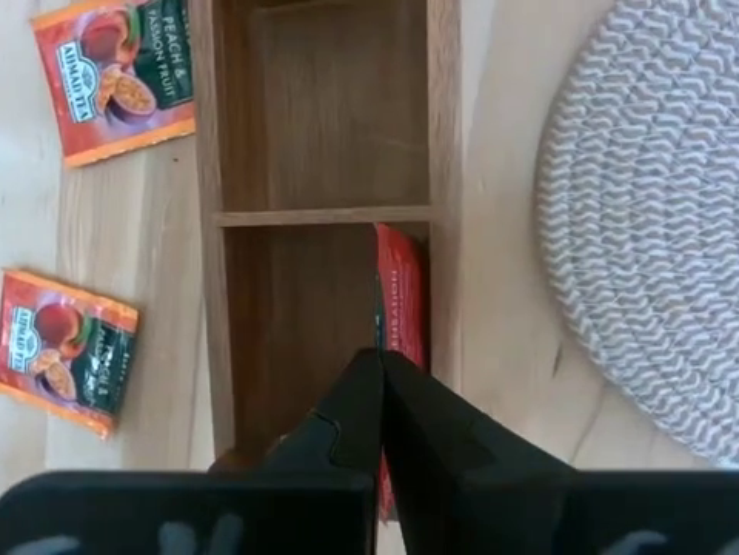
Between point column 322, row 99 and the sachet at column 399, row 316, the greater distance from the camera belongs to point column 322, row 99.
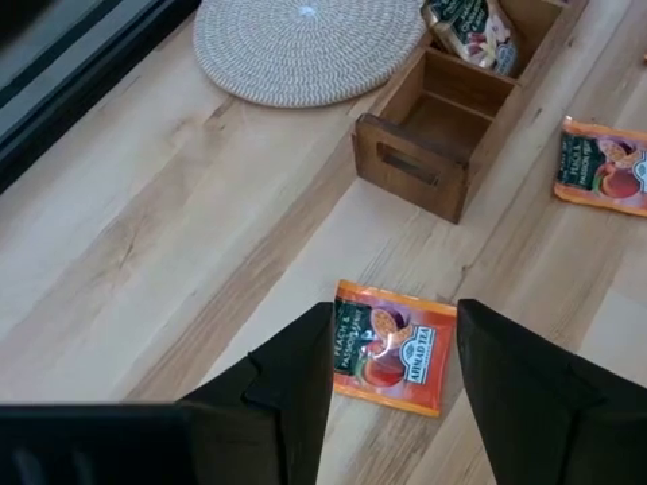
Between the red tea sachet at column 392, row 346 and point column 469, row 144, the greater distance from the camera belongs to point column 469, row 144.
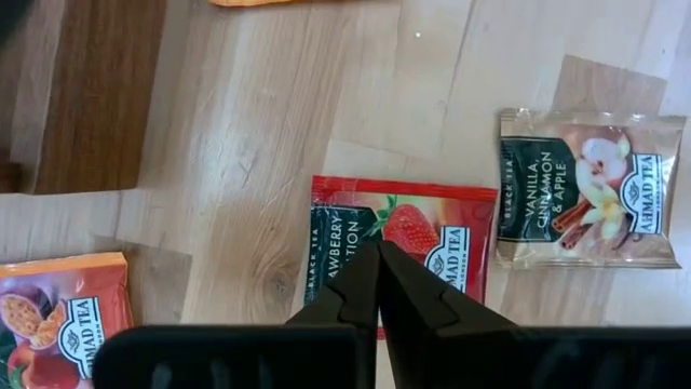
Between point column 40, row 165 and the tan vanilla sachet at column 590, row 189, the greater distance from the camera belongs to the tan vanilla sachet at column 590, row 189.
